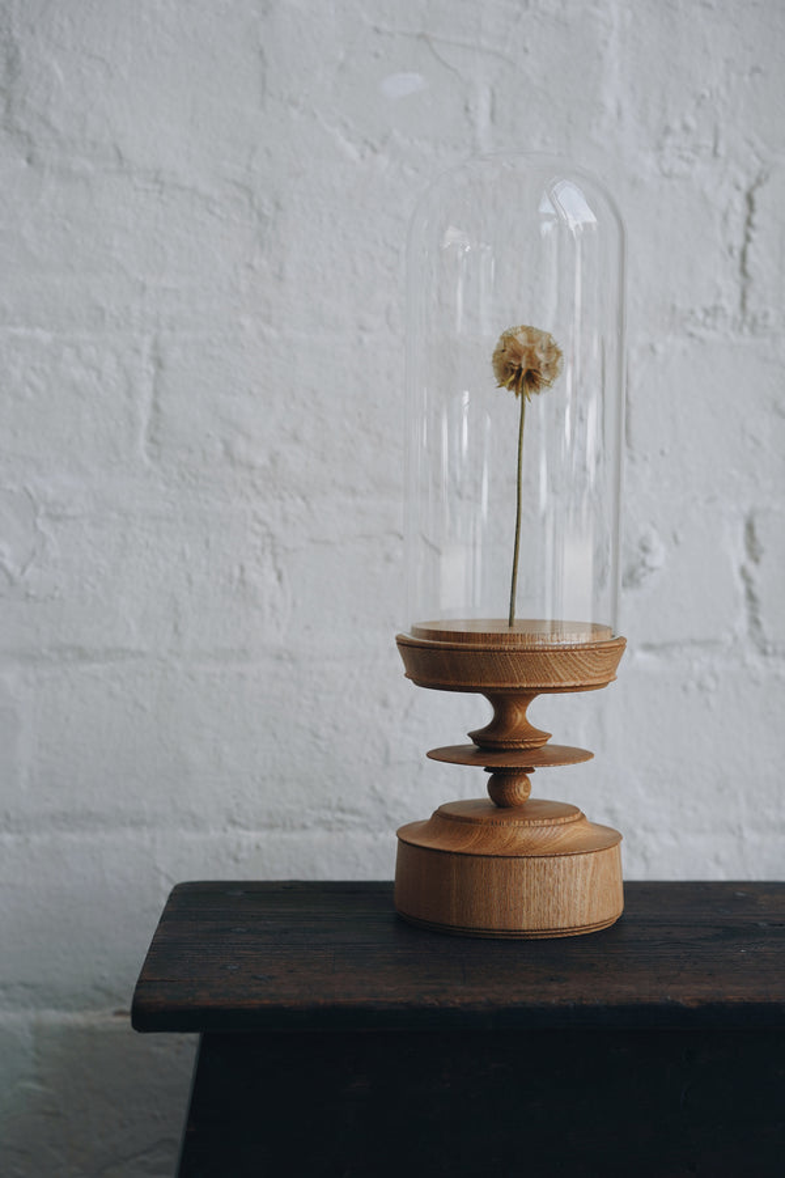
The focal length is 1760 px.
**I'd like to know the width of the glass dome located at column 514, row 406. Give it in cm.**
approximately 11.3 centimeters

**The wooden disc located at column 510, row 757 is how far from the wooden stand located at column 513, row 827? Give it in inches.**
approximately 1.7 inches

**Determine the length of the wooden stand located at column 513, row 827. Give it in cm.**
approximately 15.7 centimeters

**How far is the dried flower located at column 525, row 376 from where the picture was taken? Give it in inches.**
approximately 36.1 inches

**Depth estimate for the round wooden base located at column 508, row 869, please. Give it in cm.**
approximately 87.4 centimeters

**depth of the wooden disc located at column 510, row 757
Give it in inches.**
approximately 35.9 inches

